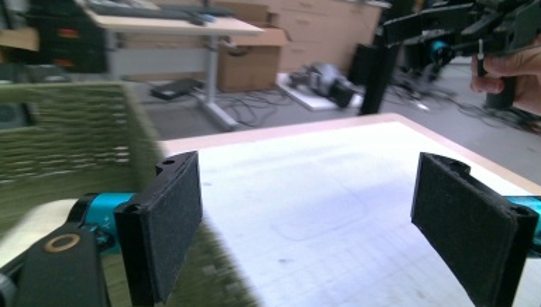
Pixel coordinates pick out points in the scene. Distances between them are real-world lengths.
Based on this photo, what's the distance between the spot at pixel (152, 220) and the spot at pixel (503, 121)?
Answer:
148.8 in
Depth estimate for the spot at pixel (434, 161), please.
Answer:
3.6 in
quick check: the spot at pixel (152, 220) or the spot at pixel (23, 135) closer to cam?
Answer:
the spot at pixel (152, 220)
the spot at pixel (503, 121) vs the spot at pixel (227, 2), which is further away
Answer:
the spot at pixel (503, 121)
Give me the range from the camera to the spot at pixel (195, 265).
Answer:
8.0 in
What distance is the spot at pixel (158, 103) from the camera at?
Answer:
86.1 in
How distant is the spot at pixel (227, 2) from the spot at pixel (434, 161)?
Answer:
107.6 in
